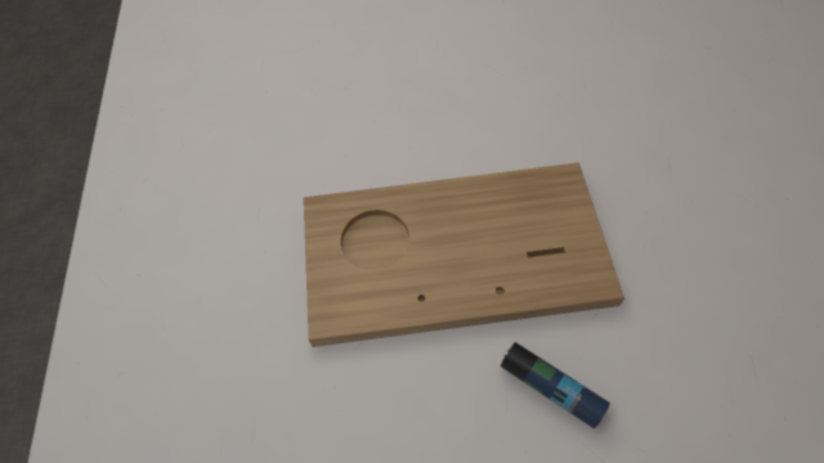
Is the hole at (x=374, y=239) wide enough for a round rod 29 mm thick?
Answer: Yes.
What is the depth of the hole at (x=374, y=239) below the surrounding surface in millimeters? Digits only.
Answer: 7
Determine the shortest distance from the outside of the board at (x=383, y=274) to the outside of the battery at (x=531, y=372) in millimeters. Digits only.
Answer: 18
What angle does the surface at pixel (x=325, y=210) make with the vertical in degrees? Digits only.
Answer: 90
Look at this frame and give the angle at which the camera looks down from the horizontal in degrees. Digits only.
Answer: 60
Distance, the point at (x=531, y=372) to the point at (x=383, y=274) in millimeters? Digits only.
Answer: 114
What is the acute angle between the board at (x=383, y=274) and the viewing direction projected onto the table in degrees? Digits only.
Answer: 87
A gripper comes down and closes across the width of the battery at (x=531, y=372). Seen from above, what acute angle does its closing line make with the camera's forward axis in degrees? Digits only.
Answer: 36
